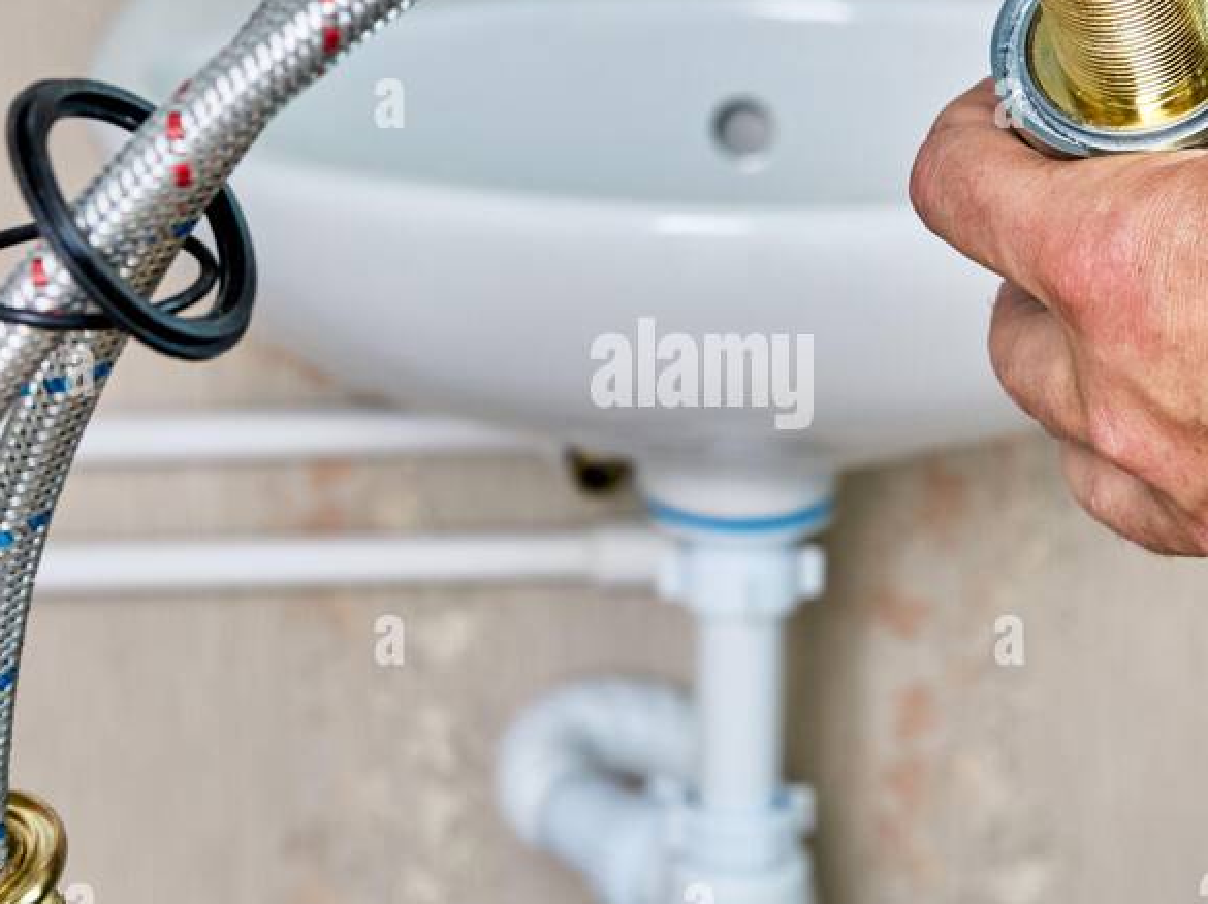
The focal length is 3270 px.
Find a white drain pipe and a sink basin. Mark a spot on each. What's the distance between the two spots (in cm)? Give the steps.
White drain pipe: pixel (703, 834), depth ≈ 135.3 cm
Sink basin: pixel (628, 182), depth ≈ 125.4 cm
Gap across the image ≈ 26.3 cm
Depth gap = 135.3 − 125.4 = 9.9 cm
Total distance = √(gap across the image² + depth gap²) = √(26.3² + 9.9²) = 28.1 cm
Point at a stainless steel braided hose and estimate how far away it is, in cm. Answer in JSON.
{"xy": [296, 38], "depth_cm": 56.0}
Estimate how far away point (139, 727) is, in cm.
146.9
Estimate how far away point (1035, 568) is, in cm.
148.1
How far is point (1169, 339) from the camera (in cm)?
73.8
